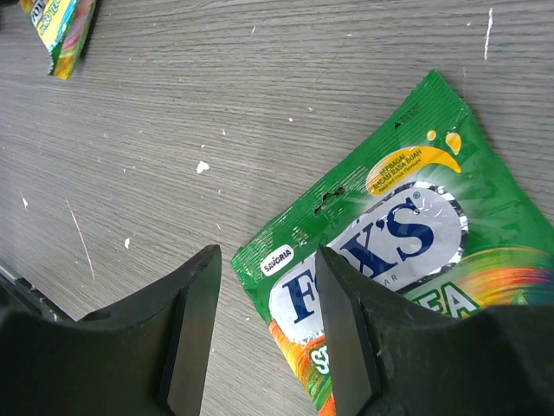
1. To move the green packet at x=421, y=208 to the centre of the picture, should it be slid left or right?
left
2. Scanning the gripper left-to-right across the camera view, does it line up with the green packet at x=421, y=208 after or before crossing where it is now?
after
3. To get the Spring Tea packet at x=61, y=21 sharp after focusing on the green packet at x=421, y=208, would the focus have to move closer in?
no
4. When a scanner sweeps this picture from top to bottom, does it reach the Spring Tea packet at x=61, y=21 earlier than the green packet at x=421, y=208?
yes
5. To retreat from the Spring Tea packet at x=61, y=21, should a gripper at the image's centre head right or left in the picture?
right
